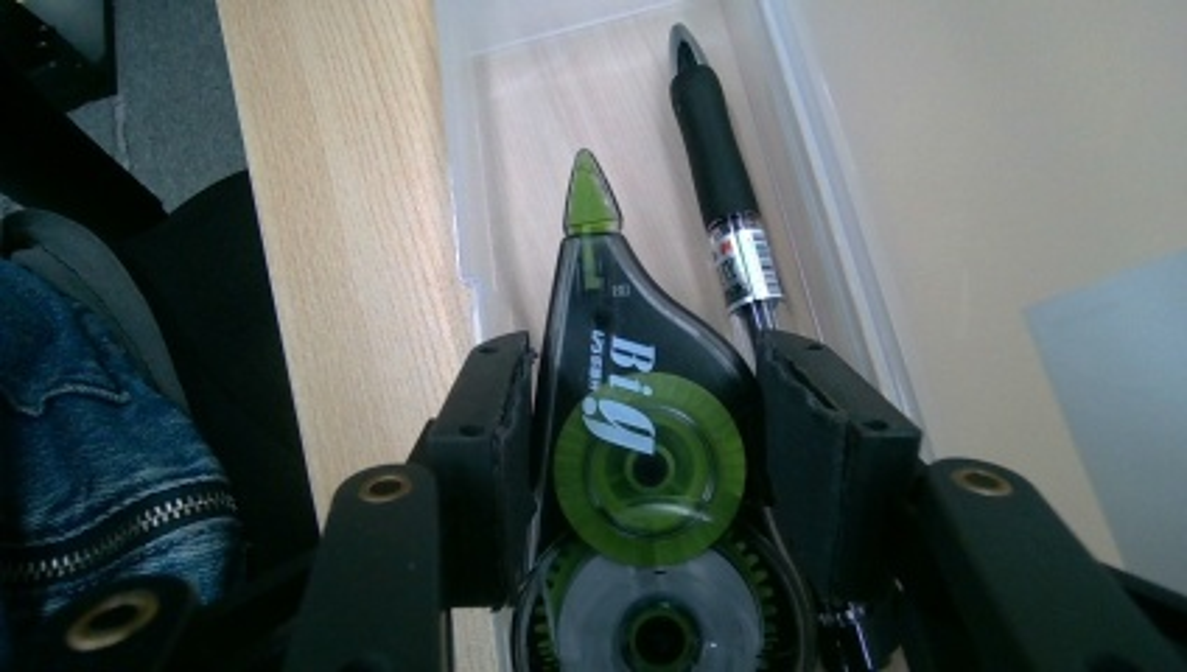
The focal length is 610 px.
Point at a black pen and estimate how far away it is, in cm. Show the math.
Position in the image: (743, 259)
Edges: (694, 189), (745, 174)
Size in pixels = sqrt((745 - 694)^2 + (189 - 174)^2) = 53 px
True size ≈ 1.1 cm
Depth = focal length * true size / size in pixels = 610 * 1.1 / 53 = 12.7 cm
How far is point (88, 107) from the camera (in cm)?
108.0
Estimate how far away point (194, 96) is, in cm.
104.4
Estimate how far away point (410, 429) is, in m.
0.135
